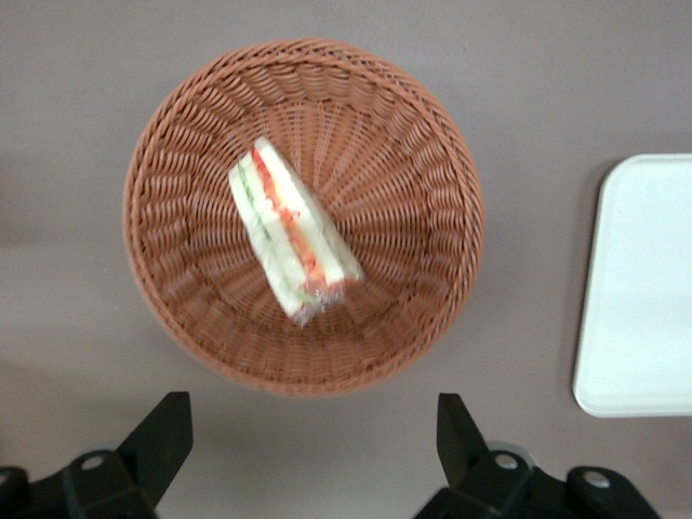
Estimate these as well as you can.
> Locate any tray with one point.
638,292
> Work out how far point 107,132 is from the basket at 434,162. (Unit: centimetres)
28.8 cm
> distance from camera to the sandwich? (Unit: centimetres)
29.0 cm
